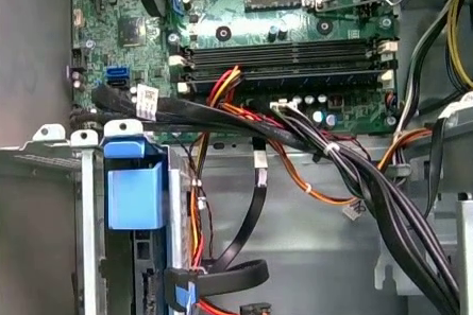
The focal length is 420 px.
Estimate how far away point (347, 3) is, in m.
0.307
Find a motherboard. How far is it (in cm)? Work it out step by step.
Pixel: (176, 6)
Endpoints: (73, 32), (397, 32)
Size in the image = 397 − 73 = 324 px
Real size ≈ 24.4 cm
Depth = focal length × real size / size in the image = 420 × 24.4 / 324 = 31.6 cm
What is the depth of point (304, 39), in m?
0.313
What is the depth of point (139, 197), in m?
0.183
